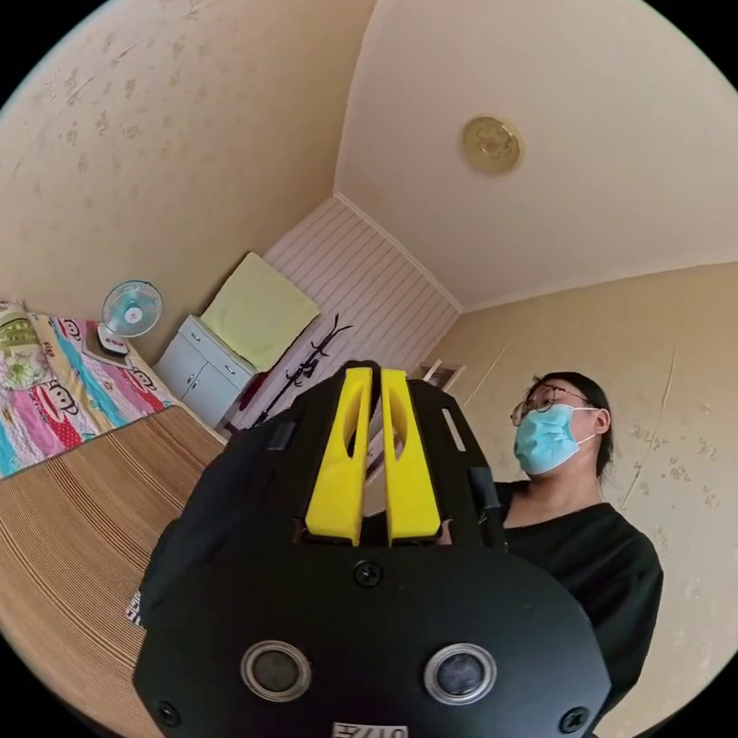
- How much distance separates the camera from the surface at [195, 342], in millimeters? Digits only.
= 2189
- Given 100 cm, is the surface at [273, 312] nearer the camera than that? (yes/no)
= no
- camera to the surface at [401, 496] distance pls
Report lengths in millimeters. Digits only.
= 68
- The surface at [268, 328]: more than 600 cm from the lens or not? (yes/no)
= no
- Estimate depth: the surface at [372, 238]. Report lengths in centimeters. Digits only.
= 318
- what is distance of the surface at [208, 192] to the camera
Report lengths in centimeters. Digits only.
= 141
